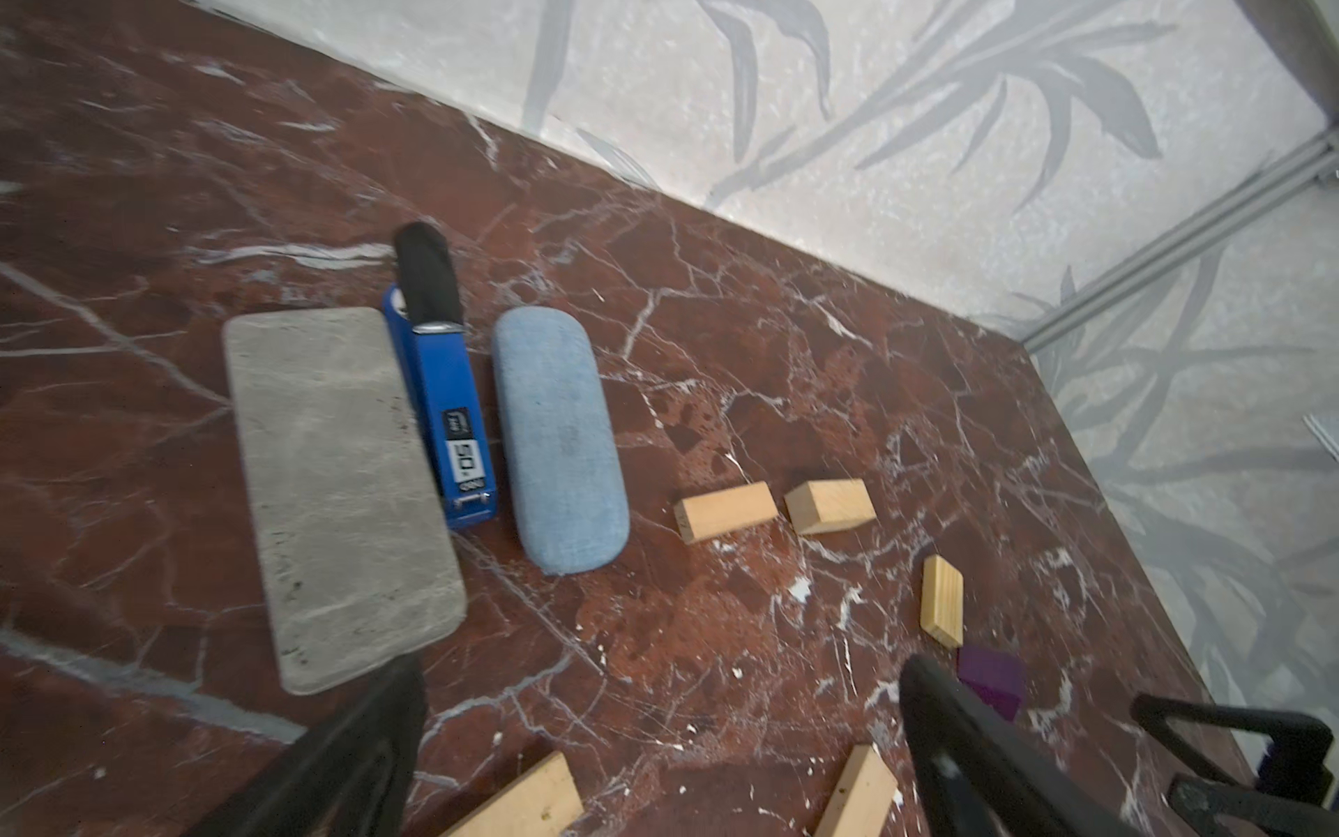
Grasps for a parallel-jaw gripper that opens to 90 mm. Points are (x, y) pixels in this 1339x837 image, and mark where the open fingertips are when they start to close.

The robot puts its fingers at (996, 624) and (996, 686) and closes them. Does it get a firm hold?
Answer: No

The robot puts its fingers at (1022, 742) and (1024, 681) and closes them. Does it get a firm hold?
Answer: No

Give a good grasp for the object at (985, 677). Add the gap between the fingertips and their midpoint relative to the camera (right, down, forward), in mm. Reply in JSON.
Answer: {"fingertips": [[981, 709], [987, 642]], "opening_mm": 55, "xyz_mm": [249, 188, 368]}

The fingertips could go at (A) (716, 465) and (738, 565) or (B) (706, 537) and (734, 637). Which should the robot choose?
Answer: A

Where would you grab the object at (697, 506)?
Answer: [[712, 481], [736, 548]]

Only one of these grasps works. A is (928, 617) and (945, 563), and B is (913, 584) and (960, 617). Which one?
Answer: B

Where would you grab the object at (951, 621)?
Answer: [[921, 547], [951, 664]]

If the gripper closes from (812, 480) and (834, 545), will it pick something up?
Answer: Yes

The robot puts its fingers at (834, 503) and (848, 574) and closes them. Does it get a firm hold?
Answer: No

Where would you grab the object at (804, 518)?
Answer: [[811, 474], [840, 551]]

